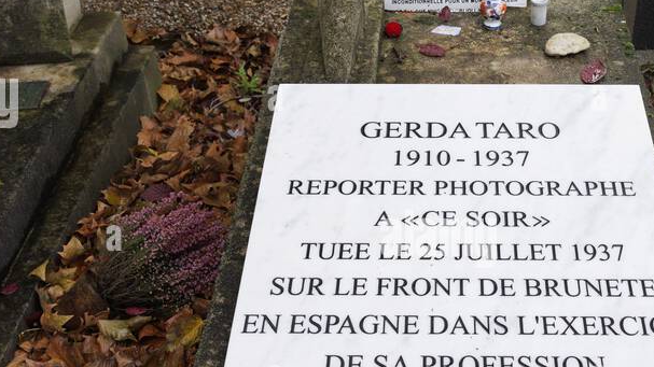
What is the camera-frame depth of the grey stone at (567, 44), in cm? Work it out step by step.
Opposite edges: (544, 48), (589, 42)
Actual size parallel to the image plane ≈ 17.4 cm
Size in pixels = √((589 - 544)² + (48 - 42)²) = 45 px
Focal length ≈ 940 px
Distance = focal length × actual size / size in pixels = 940 × 17.4 / 45 = 363.5 cm
